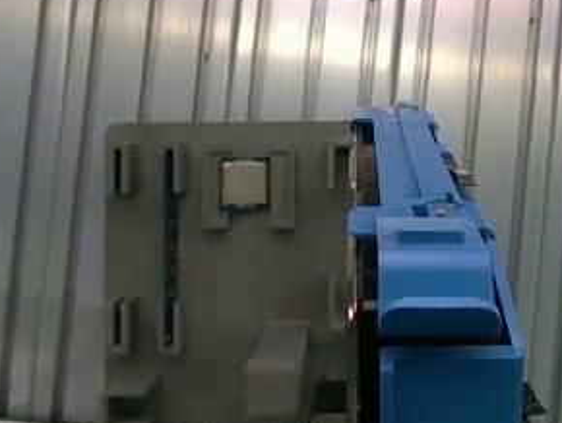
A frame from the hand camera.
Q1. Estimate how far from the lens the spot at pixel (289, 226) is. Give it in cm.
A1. About 55.2 centimetres

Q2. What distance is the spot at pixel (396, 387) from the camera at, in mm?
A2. About 110 millimetres

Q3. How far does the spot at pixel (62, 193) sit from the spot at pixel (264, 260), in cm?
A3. About 15.6 centimetres

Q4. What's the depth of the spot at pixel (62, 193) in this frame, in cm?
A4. About 58.2 centimetres

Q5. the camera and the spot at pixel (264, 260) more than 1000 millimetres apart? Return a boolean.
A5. False

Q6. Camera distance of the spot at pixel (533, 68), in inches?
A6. About 21.5 inches

